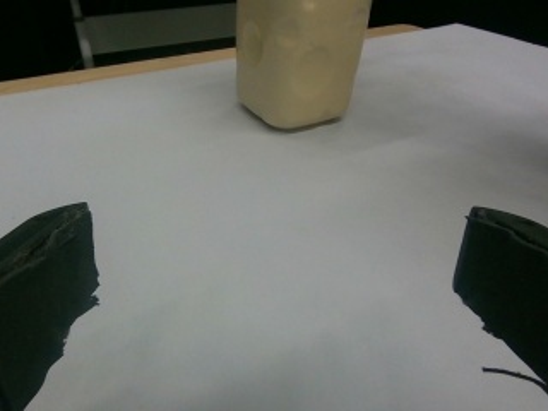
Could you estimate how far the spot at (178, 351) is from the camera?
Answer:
15.6 cm
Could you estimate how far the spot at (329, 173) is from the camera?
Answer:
27.0 cm
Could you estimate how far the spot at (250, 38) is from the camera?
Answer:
28.6 cm
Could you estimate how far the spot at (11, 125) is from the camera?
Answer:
29.1 cm
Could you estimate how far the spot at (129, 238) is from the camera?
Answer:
20.4 cm
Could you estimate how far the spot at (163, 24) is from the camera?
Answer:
156.9 cm
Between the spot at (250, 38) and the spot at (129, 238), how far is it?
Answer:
18.1 cm
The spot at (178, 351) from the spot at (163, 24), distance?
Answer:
170.4 cm
